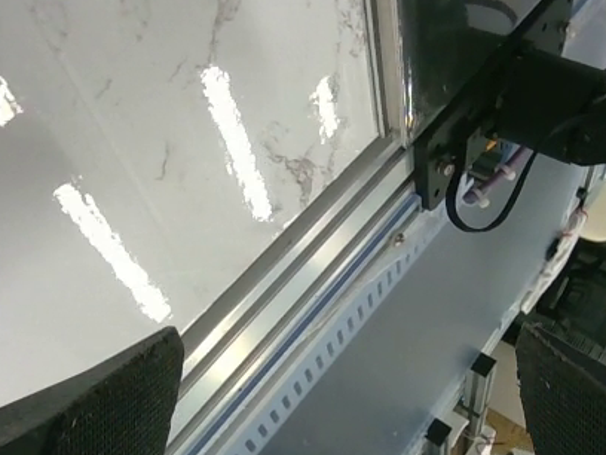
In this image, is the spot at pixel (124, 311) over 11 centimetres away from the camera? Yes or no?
Yes.
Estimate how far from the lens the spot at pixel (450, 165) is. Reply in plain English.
Its depth is about 36.8 centimetres.
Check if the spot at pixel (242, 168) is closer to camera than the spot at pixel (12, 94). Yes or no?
No.
